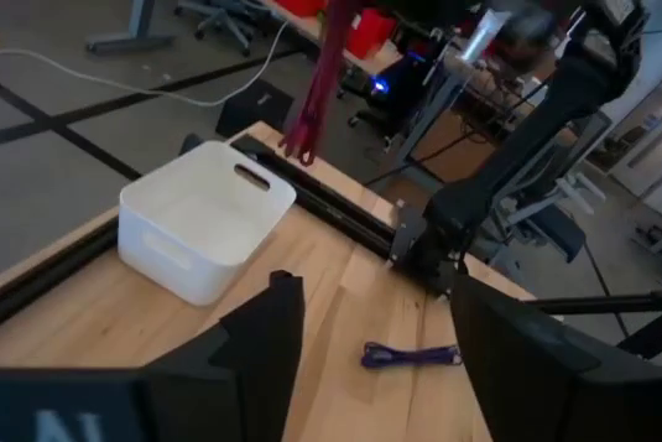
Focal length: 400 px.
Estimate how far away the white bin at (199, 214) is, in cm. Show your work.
True size ~ 16.0 cm
Opposite edges: (146, 175), (249, 256)
Size in pixels = sqrt((249 - 146)**2 + (256 - 175)**2) = 131 px
Depth = focal length * true size / size in pixels = 400 * 16.0 / 131 = 48.9 cm
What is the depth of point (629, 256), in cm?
450.2
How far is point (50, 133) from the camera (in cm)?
169.1
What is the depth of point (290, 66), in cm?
371.2
